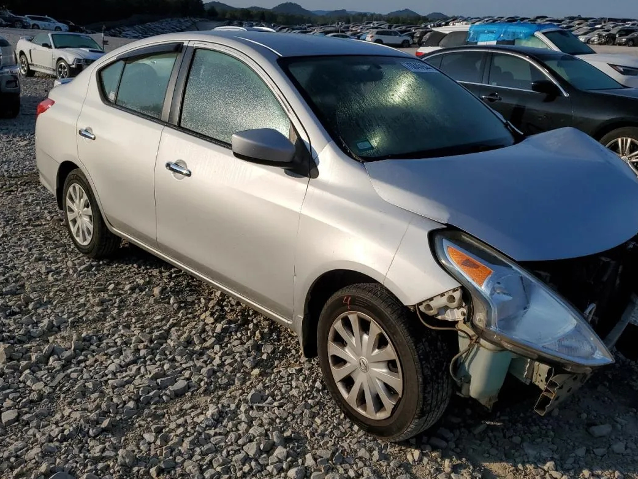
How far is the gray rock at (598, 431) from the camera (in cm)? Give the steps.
Edge pixels: (589, 432), (612, 429)
Real size ≈ 11.2 cm
Size in pixels = √((612 - 589)² + (432 - 429)²) = 23 px
Focal length ≈ 630 px
Distance = focal length × real size / size in pixels = 630 × 11.2 / 23 = 306.8 cm
